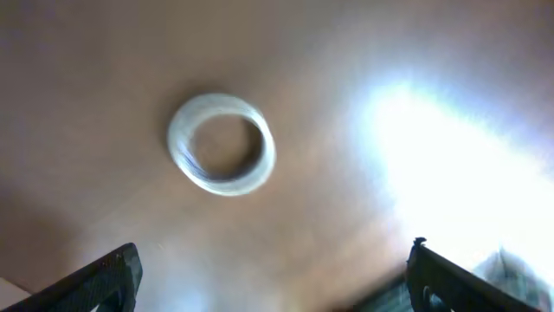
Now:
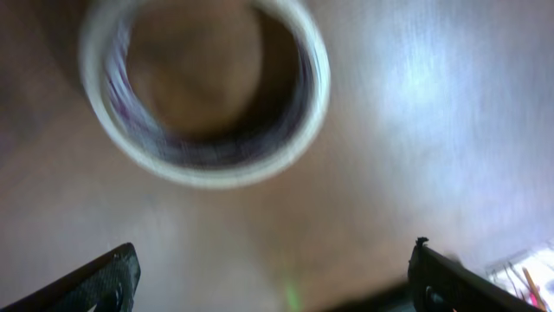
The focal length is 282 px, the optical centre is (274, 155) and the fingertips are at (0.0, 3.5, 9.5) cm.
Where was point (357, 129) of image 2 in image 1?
[298, 165]
